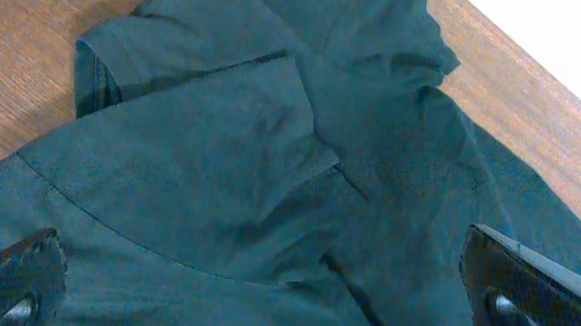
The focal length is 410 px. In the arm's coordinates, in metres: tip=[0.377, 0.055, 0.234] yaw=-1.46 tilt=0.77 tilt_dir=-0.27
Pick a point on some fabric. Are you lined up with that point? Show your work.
Fabric: at (269, 178)
Going straight down, the gripper lands at: (159, 221)
Gap right in the picture ≈ 0.089 m
Gap up in the picture ≈ 0.035 m
Picture right, in the arm's axes = (cos(yaw), sin(yaw)) = (cos(-1.46), sin(-1.46)) = (0.111, -0.994)
Picture up, in the arm's axes = (-sin(yaw), cos(yaw)) = (0.994, 0.111)
Move = gap right × picture right + gap up × picture up = 0.089 × (0.111, -0.994) + 0.035 × (0.994, 0.111) = (0.045, -0.085) m
Target = tip + move = (0.377, 0.055) + (0.045, -0.085) = (0.422, -0.030) m
Distance to move = √(0.045² + (-0.085)²) = 0.096 m
Lined up (within 0.02 m)? 0.096 ≥ 0.02, so no
